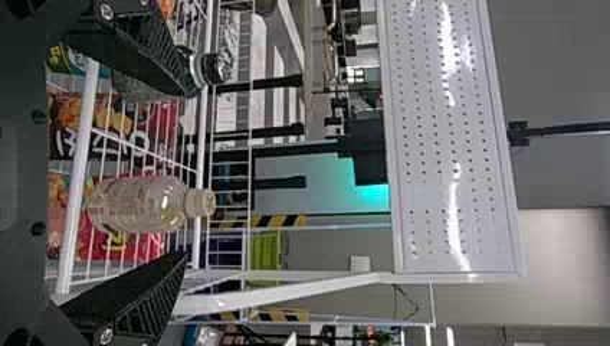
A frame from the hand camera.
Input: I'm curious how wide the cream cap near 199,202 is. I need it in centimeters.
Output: About 3 centimetres, judging by the image.
